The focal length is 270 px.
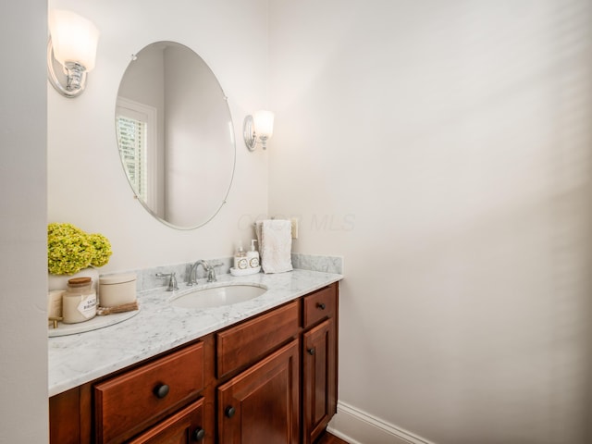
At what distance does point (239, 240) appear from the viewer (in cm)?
162

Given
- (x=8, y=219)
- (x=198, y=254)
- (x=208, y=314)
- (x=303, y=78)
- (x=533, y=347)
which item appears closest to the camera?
(x=8, y=219)

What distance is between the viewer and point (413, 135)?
1315mm

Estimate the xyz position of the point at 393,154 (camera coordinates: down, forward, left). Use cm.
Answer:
(-33, 137, -49)

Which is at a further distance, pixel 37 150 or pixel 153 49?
pixel 153 49

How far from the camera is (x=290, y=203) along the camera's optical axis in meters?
1.74

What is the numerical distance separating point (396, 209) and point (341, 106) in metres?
0.65

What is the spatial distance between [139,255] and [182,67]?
91cm

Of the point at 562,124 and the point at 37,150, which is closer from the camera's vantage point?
the point at 37,150

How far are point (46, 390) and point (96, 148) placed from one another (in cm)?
89

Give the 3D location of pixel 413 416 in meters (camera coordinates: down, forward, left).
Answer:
(0.93, 1.32, -0.56)

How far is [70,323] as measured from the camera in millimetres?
775

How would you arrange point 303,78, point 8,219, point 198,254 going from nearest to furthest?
1. point 8,219
2. point 198,254
3. point 303,78

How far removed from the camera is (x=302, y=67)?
5.52ft

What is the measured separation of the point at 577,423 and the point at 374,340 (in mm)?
761

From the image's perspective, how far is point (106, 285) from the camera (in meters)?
0.90

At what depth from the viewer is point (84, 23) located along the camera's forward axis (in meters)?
0.90

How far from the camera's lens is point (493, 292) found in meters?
1.14

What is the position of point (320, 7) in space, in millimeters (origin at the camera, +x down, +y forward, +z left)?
(-1245, 1599, -143)

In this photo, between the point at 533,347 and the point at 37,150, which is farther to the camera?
the point at 533,347

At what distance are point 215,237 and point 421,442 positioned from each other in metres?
1.41

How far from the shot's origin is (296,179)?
1713 mm

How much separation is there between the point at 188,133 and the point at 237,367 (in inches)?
42.4
